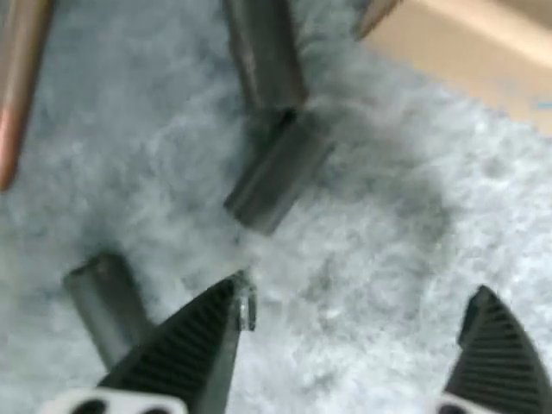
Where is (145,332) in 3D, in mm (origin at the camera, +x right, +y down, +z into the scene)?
(-47, 42, 132)

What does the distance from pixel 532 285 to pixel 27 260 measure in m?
0.173

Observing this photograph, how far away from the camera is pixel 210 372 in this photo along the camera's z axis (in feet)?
0.283

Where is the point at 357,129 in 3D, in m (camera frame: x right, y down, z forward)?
(0.023, -0.024, 0.122)

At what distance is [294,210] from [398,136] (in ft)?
0.133

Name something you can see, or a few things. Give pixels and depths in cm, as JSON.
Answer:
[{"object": "loose bolt", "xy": [21, 78], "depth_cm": 11.5}]

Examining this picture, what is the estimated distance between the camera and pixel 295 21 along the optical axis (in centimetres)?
11.4

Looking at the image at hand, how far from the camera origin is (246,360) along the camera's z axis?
141 mm

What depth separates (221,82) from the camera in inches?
4.65

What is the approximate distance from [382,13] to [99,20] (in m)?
0.080

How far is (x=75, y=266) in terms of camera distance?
0.434 ft

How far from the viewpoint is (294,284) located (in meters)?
0.134

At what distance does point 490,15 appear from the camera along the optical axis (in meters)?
0.068

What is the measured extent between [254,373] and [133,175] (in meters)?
0.082

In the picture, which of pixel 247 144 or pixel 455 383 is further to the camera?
pixel 247 144

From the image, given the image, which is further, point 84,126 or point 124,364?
point 84,126

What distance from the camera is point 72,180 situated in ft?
0.411
